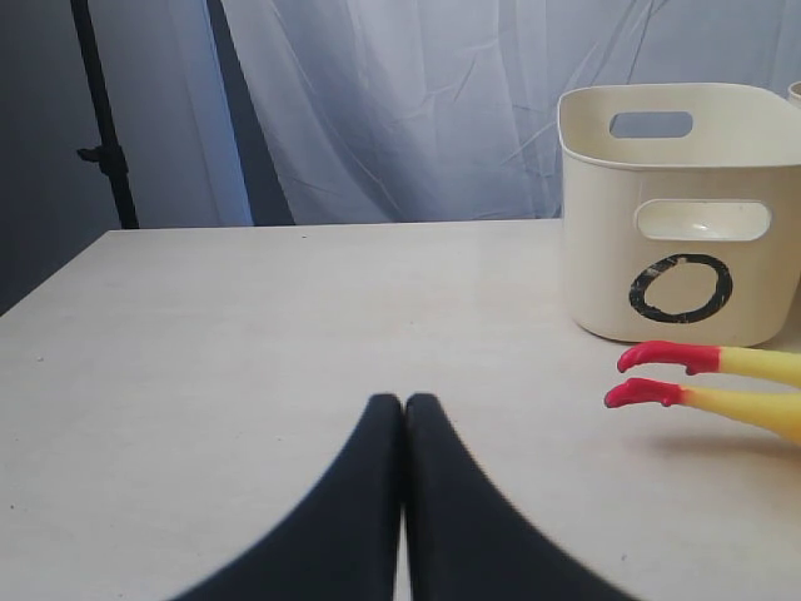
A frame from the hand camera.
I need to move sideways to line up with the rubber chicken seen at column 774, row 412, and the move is 20.8 centimetres right.
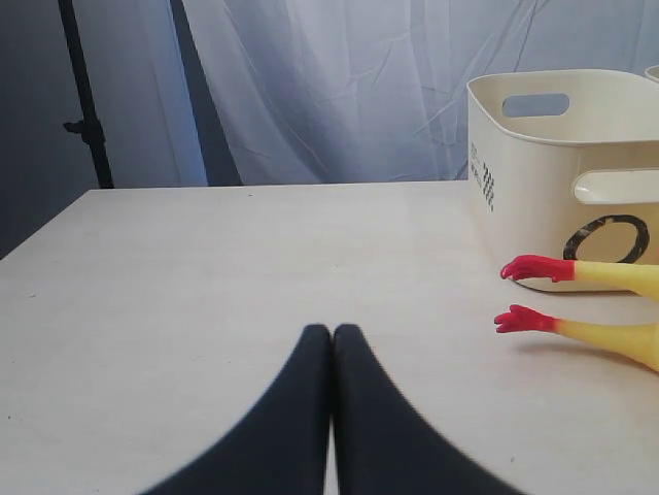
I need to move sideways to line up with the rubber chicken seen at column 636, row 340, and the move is 20.8 centimetres right.
